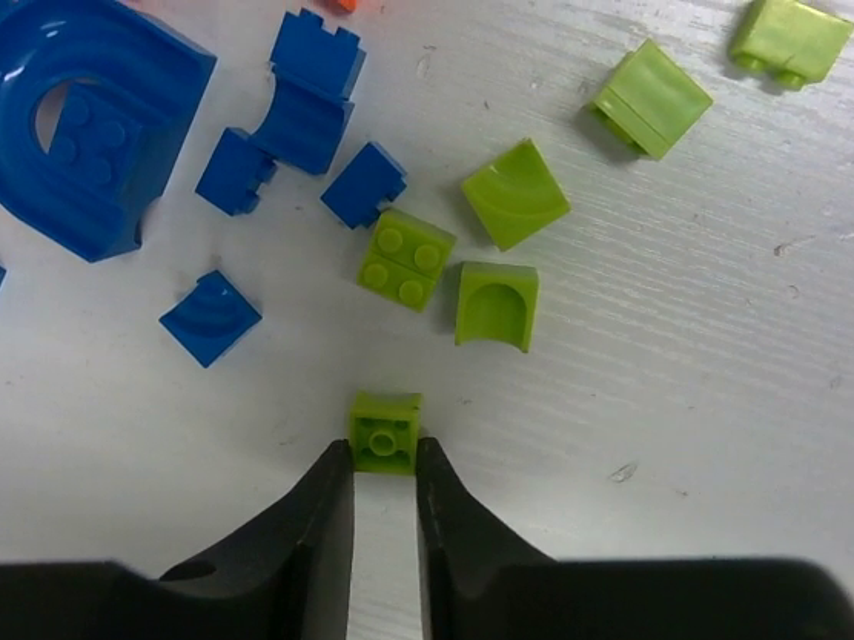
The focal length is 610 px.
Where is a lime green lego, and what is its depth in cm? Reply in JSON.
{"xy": [516, 198], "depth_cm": 11.8}
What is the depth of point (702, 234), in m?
0.125
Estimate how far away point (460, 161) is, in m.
0.127
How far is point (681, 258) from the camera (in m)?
0.128
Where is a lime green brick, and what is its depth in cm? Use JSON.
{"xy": [383, 421], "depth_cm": 14.3}
